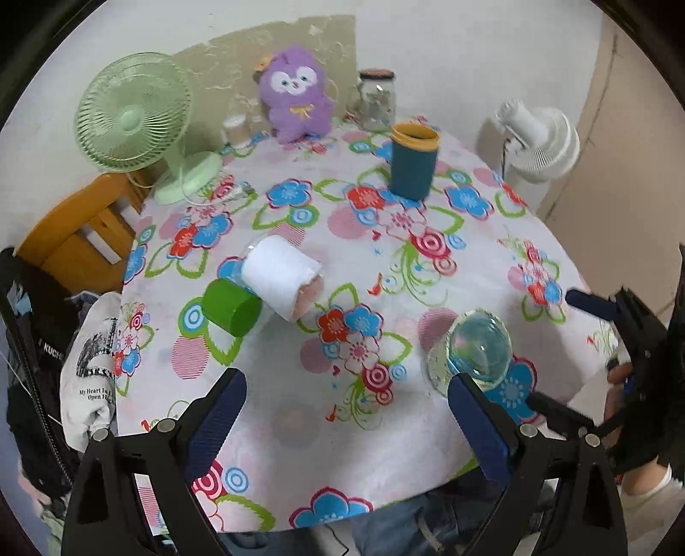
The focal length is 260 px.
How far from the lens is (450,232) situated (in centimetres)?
34.0

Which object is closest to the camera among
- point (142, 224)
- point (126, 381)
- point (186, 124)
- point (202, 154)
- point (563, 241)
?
point (126, 381)

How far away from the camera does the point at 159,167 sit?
472mm

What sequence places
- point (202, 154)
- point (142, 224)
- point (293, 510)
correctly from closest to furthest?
1. point (293, 510)
2. point (142, 224)
3. point (202, 154)

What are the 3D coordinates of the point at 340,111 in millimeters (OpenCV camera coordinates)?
(-13, -474, 545)

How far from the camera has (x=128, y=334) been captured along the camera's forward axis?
288mm

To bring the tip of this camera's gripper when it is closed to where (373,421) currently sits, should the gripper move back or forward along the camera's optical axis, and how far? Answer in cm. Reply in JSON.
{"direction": "forward", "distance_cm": 10.2}

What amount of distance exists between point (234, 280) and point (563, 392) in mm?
440

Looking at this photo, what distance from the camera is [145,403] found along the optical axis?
24.1 centimetres

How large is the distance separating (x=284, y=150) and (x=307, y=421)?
497 mm

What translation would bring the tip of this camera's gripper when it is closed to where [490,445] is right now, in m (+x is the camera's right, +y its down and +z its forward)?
(0.050, 0.015, -0.061)

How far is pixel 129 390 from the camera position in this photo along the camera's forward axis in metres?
0.25

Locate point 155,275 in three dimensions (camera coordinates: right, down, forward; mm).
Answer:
(-301, -37, 338)

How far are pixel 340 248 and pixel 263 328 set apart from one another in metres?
0.14

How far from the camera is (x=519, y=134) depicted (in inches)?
21.25

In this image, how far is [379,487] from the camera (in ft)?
0.65

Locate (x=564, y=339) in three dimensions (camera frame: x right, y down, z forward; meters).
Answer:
(0.285, 0.053, 0.251)

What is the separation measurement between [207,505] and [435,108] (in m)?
0.97

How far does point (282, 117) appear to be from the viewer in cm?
43.7

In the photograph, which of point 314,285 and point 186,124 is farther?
point 186,124

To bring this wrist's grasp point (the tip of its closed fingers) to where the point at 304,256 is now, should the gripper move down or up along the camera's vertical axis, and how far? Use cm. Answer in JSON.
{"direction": "up", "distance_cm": 7.8}

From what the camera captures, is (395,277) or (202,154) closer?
(395,277)

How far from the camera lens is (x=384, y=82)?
1.276 feet

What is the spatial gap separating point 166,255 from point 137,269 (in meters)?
0.07

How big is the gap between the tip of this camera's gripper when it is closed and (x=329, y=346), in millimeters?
143

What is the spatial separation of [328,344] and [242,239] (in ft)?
0.67

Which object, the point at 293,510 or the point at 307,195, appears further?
the point at 307,195
